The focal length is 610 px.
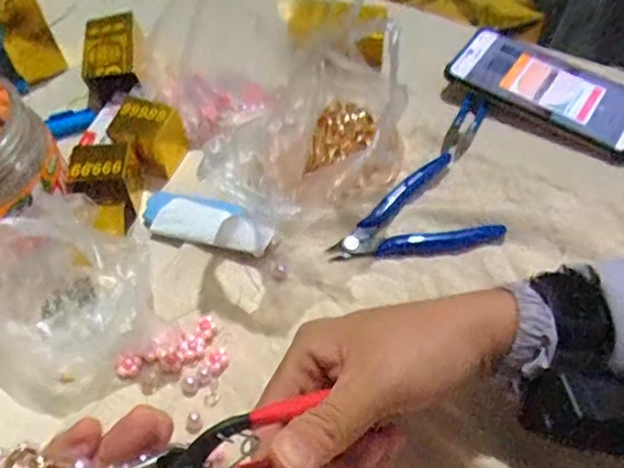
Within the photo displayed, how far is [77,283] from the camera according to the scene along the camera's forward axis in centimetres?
42.1

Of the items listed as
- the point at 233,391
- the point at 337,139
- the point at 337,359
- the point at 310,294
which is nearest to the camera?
the point at 337,359

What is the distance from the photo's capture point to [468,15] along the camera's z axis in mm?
902

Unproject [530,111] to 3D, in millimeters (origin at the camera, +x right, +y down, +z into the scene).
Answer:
(178, -99, 492)

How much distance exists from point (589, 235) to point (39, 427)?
381 millimetres

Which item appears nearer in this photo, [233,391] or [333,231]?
[233,391]

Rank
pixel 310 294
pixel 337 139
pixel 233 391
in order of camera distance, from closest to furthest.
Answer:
pixel 233 391
pixel 310 294
pixel 337 139

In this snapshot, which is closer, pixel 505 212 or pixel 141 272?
pixel 141 272

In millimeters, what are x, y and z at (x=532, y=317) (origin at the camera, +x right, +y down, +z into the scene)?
(106, 40, 290)

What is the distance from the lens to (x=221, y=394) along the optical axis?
1.212 feet

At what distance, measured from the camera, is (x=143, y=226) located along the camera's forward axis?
44.8cm

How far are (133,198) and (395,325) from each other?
0.846 feet

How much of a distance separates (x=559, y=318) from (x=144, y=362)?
24.4 cm

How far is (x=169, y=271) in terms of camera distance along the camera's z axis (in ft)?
1.382

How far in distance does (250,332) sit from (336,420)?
14.4cm

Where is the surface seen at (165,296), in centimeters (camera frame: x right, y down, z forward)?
(-9.8, 4.2, 40.8)

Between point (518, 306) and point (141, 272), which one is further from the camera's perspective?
point (141, 272)

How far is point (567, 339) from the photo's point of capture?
0.293 metres

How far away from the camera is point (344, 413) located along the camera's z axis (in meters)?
0.258

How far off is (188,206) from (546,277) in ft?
0.824

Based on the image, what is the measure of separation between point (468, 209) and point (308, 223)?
4.61 inches

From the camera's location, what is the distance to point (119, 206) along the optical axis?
0.436 metres

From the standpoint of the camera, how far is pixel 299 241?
1.402ft
